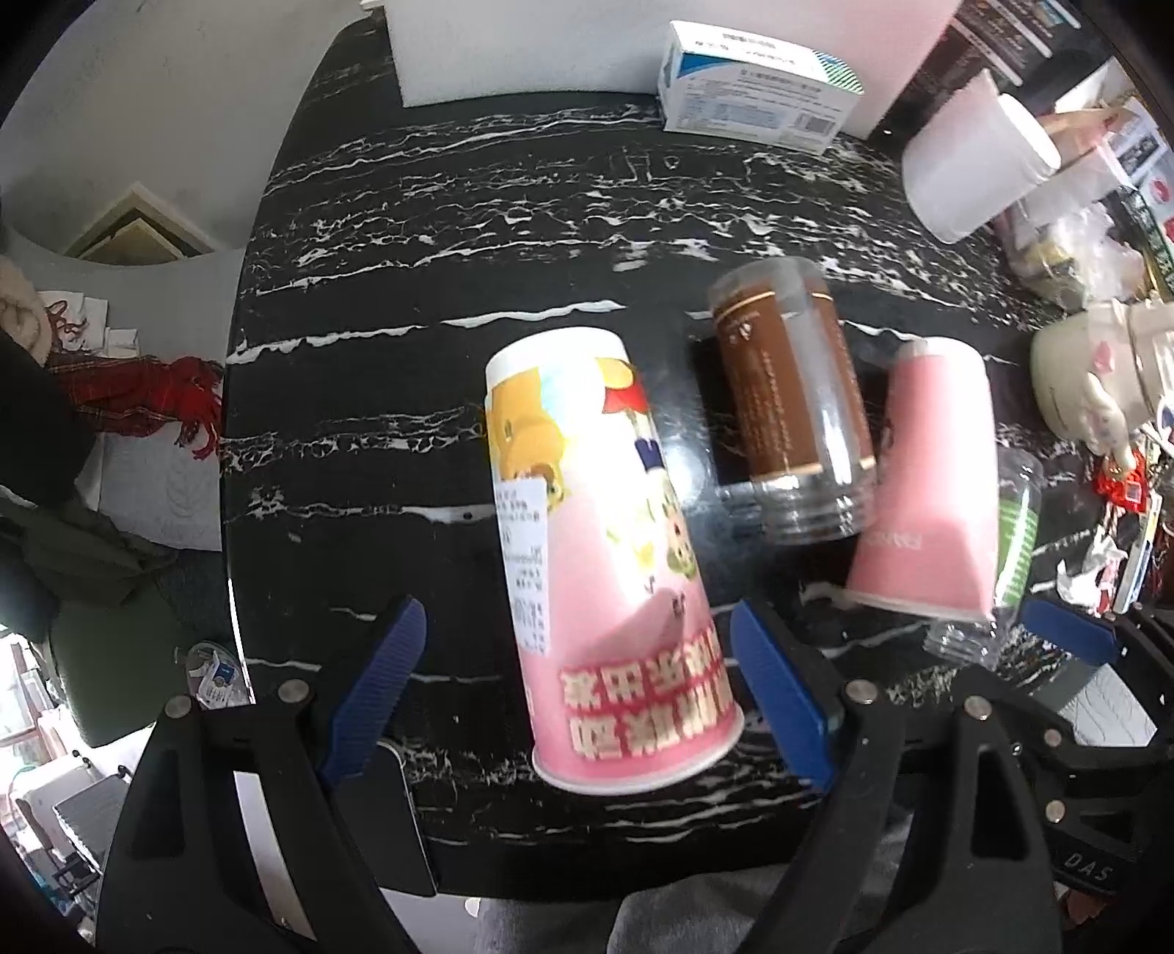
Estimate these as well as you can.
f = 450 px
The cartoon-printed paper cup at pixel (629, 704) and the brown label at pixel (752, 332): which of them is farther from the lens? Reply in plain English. Out of the cartoon-printed paper cup at pixel (629, 704) and the brown label at pixel (752, 332), the one further from the camera is the brown label.
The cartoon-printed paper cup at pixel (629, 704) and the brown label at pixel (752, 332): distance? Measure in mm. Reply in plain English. The straight-line distance between the cartoon-printed paper cup at pixel (629, 704) and the brown label at pixel (752, 332) is 149mm.
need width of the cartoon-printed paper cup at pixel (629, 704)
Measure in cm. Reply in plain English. The width of the cartoon-printed paper cup at pixel (629, 704) is 6.6cm.
